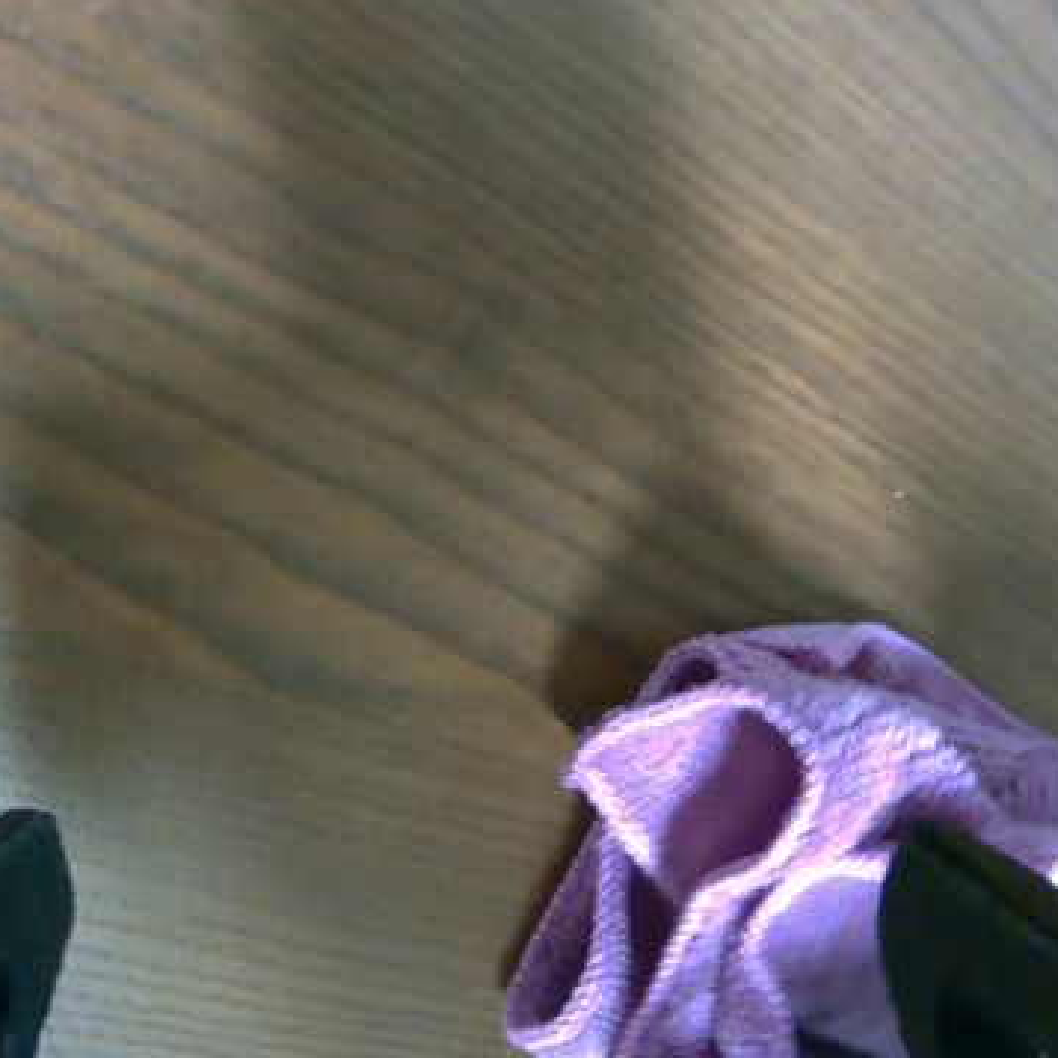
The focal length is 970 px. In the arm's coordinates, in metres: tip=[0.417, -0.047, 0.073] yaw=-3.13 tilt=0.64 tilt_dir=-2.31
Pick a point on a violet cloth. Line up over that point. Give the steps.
Violet cloth: pixel (804, 733)
Where the gripper would land: (250, 712)
Error right in the image ≈ 0.077 m
Error up in the image ≈ -0.001 m
Image right, in the arm's axes = (cos(yaw), sin(yaw)) = (cos(-3.13), sin(-3.13)) = (-1.000, -0.012)
Image up, in the arm's axes = (-sin(yaw), cos(yaw)) = (0.012, -1.000)
Move = error right × image right + error up × image up = 0.077 × (-1.000, -0.012) + (-0.001) × (0.012, -1.000) = (-0.077, 0.000) m
New position = tip + move = (0.417, -0.047) + (-0.077, 0.000) = (0.340, -0.047) m
Distance to move = √((-0.077)² + 0.000²) = 0.077 m
Lined up already (within 0.02 m)? 0.077 ≥ 0.02, so no
